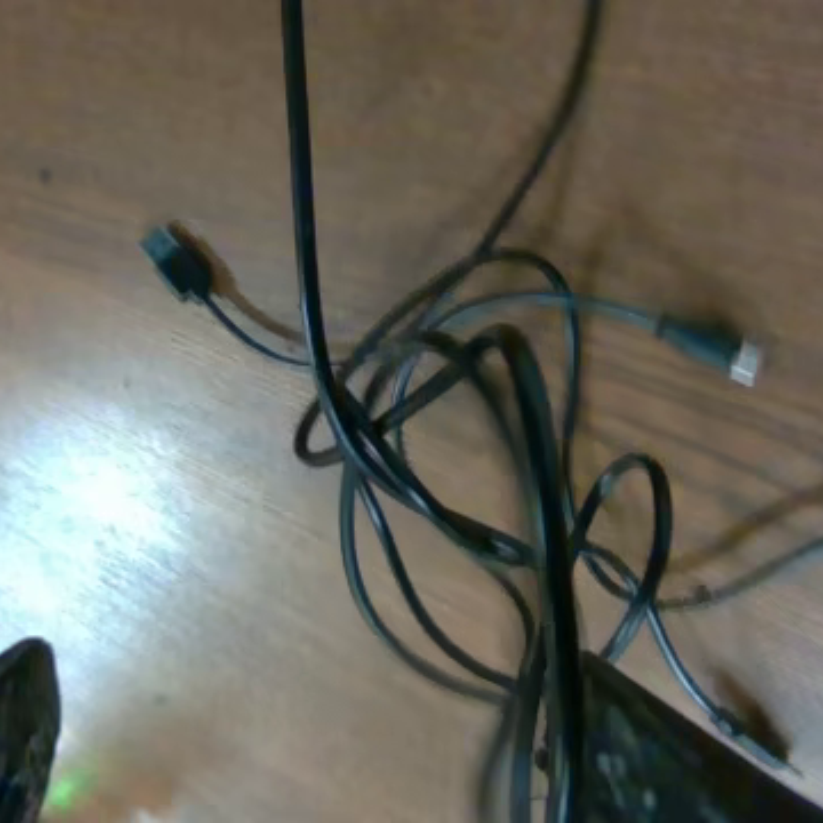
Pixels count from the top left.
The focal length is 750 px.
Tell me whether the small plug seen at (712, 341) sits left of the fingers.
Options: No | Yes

No

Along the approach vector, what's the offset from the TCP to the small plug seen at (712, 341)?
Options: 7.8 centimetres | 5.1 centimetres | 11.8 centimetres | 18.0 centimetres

11.8 centimetres

